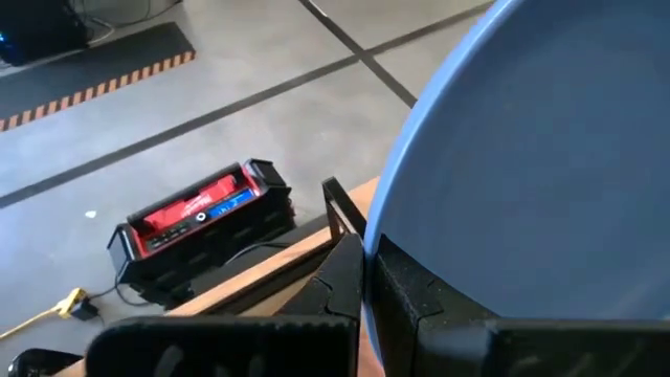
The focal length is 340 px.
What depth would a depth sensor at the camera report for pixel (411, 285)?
7.1 cm
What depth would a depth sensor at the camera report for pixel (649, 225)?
13.6 cm
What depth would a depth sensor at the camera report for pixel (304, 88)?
192.6 cm
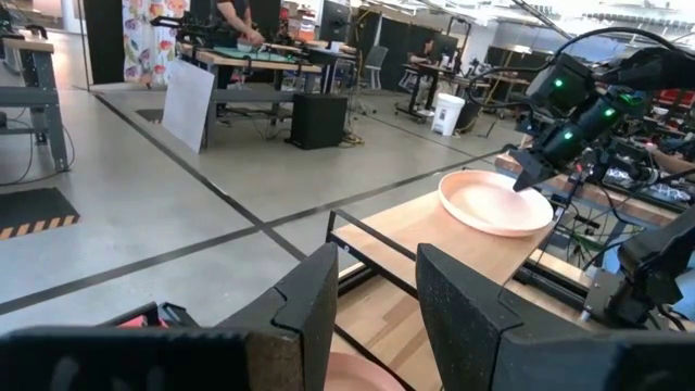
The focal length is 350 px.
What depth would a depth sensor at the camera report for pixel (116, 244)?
189.3 cm
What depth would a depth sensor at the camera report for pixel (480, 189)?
68.6 cm
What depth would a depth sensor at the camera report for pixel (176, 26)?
340.8 cm
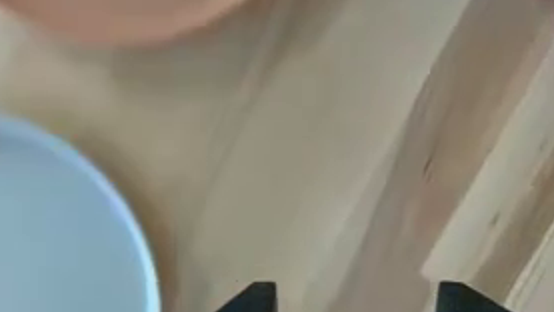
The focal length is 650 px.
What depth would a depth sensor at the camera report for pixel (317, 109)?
31.0 cm
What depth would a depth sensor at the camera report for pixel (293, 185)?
31.5 cm
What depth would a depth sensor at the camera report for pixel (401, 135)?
30.9 cm
